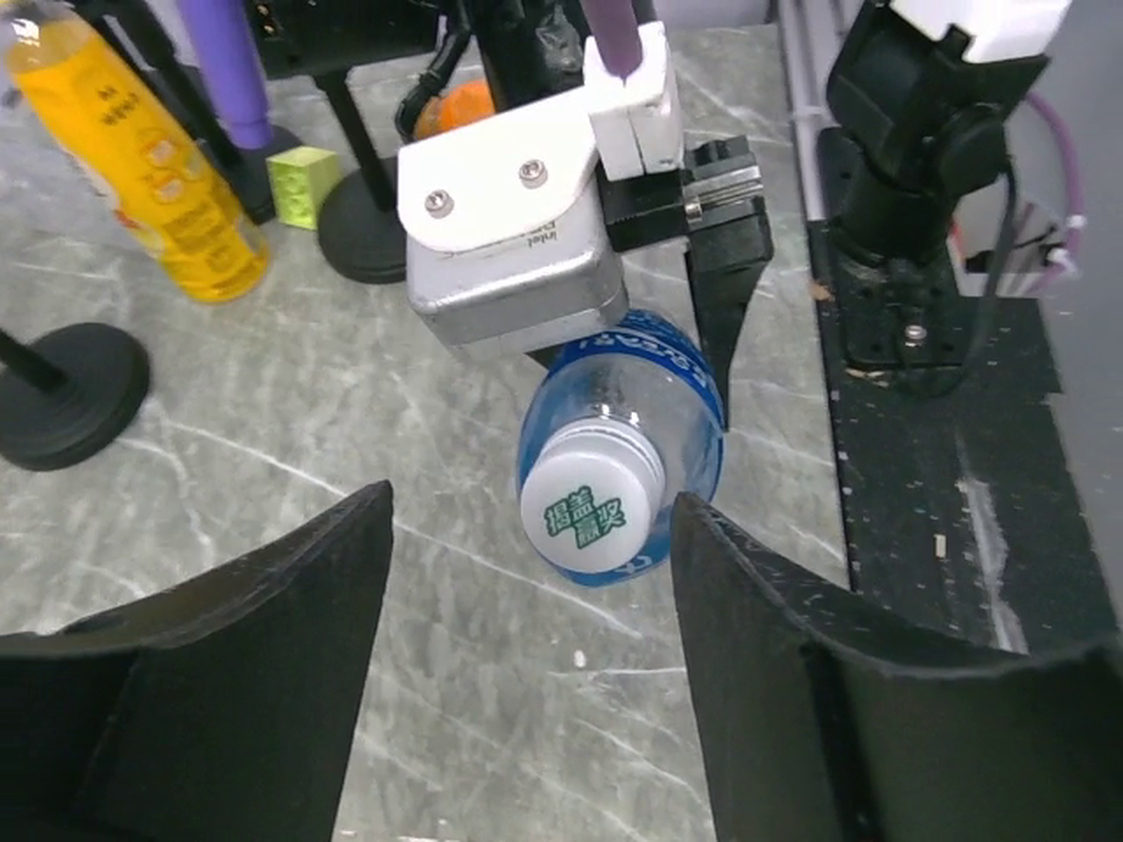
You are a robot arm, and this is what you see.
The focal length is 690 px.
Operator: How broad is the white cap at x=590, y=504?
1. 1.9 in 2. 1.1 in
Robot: 2
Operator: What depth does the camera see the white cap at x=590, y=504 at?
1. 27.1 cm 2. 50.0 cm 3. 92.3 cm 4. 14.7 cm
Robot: 4
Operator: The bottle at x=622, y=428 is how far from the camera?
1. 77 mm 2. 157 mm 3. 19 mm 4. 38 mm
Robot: 2
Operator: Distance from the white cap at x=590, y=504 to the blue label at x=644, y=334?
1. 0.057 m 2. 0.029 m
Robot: 1
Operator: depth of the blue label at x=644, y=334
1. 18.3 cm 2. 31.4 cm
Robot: 1
